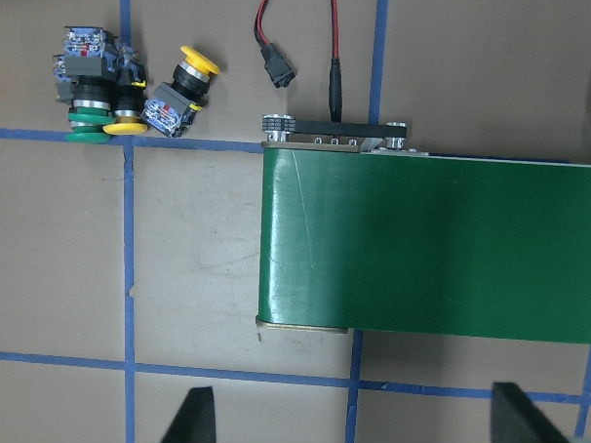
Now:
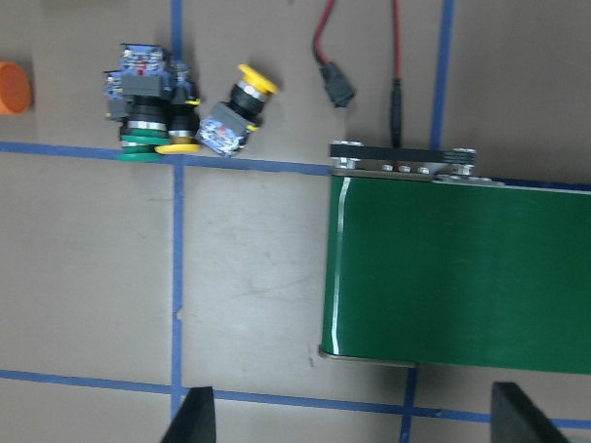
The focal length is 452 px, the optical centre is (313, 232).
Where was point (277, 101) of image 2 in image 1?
[221, 83]
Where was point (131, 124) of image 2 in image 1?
[76, 103]
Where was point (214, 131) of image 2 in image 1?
[158, 110]
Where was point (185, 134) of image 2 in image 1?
[131, 114]
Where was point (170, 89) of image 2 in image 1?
[114, 70]
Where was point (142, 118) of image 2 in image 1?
[86, 97]
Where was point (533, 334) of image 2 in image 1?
[463, 301]
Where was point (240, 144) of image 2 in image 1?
[184, 124]
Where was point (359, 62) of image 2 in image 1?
[298, 44]
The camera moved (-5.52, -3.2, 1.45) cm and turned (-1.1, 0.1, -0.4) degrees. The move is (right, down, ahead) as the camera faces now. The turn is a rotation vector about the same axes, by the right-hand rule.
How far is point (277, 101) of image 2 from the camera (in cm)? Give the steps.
Same point in image 1: (221, 83)
Lens distortion: small
Without the rotation = (221, 83) rotated by (1.1, -0.1, 0.4) degrees = (221, 73)
Disparity in x = 221 - 277 = -56 px
Pixels from centre = 221 - 313 = -92 px
Depth = (focal length · move right - pixels from centre · move ahead) / disparity = (452 · (-5.52) - (-92) · 1.45) / (-56) = (-2495.04 - (-133.4)) / (-56) = -2361.64 / (-56) = 42.2 cm
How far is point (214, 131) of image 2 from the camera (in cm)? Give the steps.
Same point in image 1: (158, 110)
Lens distortion: small
Without the rotation = (158, 110) rotated by (1.1, -0.1, 0.4) degrees = (157, 99)
Disparity in x = 157 - 214 = -57 px
Pixels from centre = 157 - 313 = -156 px
Depth = (focal length · move right - pixels from centre · move ahead) / disparity = (452 · (-5.52) - (-156) · 1.45) / (-57) = (-2495.04 - (-226.2)) / (-57) = -2268.84 / (-57) = 39.8 cm
